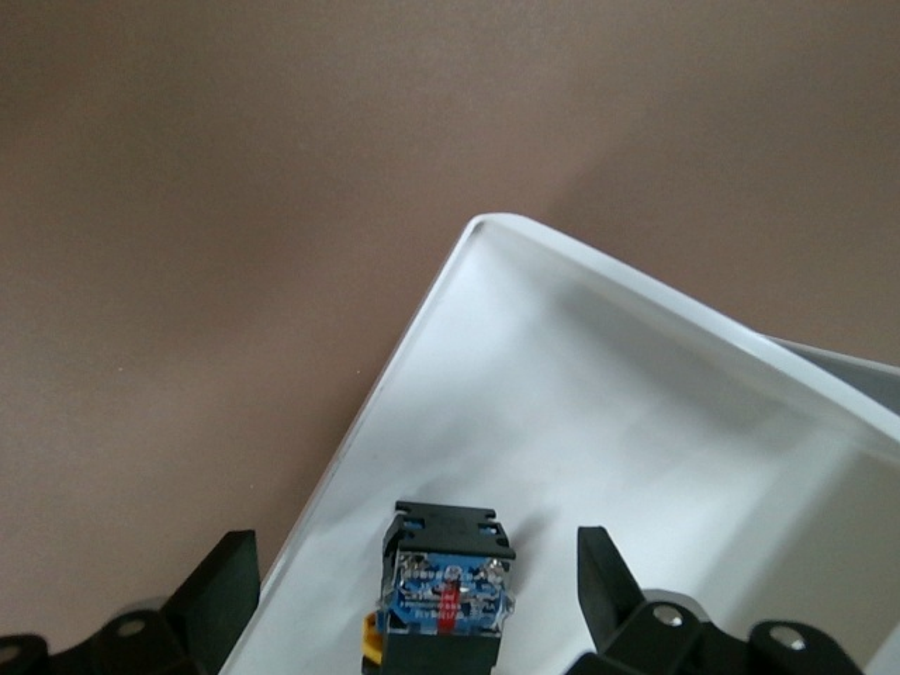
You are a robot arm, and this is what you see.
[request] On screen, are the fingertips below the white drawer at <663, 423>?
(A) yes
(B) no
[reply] (A)
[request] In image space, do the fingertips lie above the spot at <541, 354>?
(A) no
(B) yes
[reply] (A)
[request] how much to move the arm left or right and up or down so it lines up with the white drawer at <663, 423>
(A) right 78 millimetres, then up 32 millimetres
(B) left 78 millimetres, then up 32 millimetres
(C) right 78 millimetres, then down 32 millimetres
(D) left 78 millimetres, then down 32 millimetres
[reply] (A)
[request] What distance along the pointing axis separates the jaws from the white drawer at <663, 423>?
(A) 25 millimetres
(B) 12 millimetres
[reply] (B)
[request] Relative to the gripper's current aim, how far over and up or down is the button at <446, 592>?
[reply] right 9 millimetres, then down 7 millimetres
